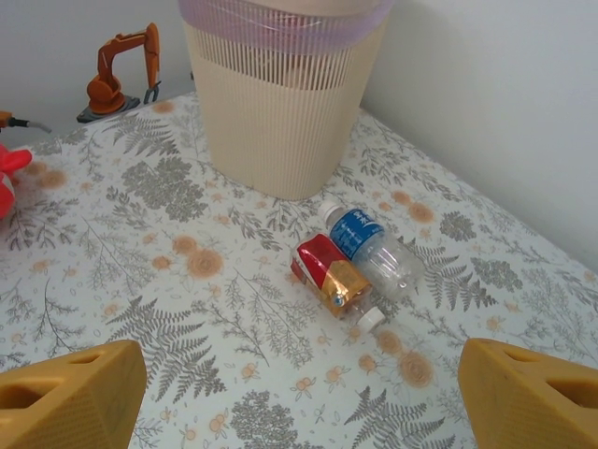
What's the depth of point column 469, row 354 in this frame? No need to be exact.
Around 9 cm.
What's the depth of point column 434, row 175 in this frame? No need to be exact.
It's about 65 cm away.
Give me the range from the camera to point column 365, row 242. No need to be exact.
It's about 46 cm away.
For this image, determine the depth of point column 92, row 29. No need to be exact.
Depth: 62 cm.
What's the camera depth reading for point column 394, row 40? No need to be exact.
Estimated at 69 cm.
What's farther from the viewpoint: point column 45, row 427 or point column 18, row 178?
Point column 18, row 178 sits farther back.
